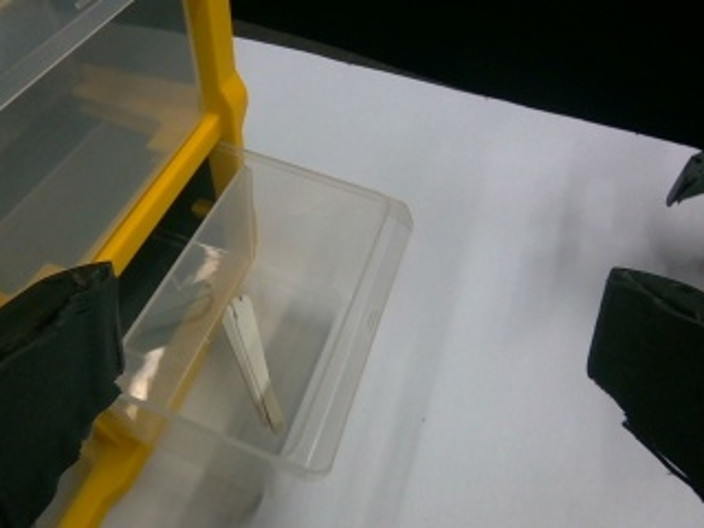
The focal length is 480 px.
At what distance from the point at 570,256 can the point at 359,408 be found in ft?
0.604

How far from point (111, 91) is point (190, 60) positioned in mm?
45

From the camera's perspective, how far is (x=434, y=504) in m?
0.233

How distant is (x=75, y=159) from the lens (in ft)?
0.430

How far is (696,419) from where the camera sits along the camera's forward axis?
0.244 feet

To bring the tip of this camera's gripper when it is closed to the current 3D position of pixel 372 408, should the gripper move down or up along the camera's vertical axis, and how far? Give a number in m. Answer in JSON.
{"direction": "down", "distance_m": 0.070}

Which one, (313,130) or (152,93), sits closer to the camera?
(152,93)

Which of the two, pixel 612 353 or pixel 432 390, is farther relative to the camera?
pixel 432 390

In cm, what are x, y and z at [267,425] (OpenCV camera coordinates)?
(-4.0, 7.5, 21.9)

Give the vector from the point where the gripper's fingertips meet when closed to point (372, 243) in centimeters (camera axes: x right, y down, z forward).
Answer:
(0.8, -1.5, 7.7)

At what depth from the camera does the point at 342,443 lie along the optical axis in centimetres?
24.3

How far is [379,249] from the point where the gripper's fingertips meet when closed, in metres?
0.077

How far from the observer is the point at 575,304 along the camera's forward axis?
0.313 metres

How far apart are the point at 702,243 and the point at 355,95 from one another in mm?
282

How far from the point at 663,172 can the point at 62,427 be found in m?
0.447

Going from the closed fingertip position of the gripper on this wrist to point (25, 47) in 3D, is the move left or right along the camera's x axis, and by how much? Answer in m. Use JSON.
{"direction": "left", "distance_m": 0.067}

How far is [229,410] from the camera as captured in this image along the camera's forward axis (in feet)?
0.802

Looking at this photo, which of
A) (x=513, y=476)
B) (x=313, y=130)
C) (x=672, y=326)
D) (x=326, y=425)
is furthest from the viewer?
(x=313, y=130)

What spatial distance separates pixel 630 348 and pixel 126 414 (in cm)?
15.6

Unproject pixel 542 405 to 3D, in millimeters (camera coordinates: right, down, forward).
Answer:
(103, 78, 271)

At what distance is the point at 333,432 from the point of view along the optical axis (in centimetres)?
15.0

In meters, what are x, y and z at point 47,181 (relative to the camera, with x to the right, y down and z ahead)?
(-0.084, -0.023, 0.123)

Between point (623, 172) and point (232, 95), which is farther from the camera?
point (623, 172)

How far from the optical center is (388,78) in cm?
43.2

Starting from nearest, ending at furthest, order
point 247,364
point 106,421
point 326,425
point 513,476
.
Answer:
1. point 326,425
2. point 106,421
3. point 247,364
4. point 513,476

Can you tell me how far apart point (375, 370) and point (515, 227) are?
15.3cm

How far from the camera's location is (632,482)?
0.830ft
